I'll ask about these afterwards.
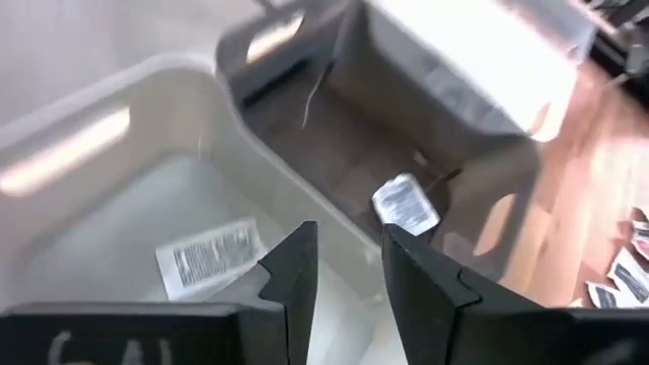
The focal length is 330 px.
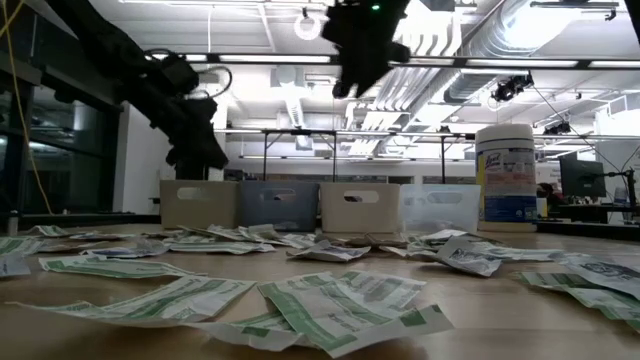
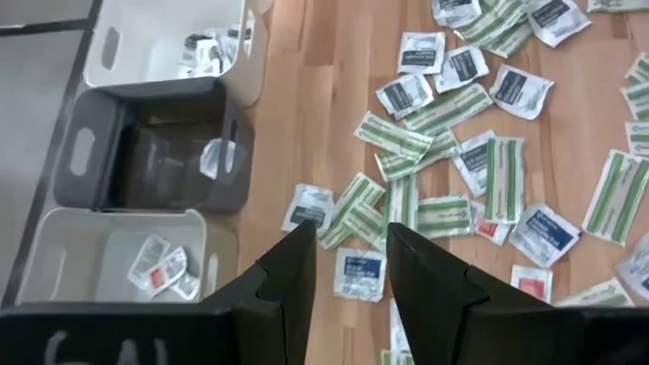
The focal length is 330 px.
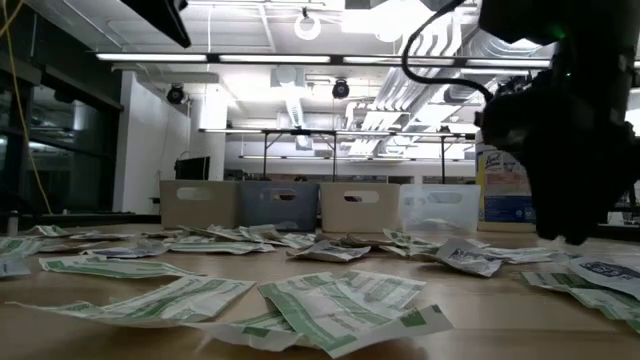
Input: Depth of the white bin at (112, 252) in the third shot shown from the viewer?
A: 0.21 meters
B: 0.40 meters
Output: B
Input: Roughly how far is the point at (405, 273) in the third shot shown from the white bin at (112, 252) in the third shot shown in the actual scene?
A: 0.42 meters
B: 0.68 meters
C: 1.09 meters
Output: A
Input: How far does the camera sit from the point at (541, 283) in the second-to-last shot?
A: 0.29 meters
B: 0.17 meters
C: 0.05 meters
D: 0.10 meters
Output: A
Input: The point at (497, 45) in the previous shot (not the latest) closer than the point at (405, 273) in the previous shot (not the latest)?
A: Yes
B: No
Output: B
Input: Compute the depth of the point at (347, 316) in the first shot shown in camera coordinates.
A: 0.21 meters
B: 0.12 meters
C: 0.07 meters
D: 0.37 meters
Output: A
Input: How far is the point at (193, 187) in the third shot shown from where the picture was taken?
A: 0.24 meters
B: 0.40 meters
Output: B
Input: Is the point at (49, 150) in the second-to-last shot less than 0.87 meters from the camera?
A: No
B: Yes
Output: A
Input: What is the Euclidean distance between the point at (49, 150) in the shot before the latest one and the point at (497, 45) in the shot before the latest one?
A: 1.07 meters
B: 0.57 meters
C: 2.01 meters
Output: C
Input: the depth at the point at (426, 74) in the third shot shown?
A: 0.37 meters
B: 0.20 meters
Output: A
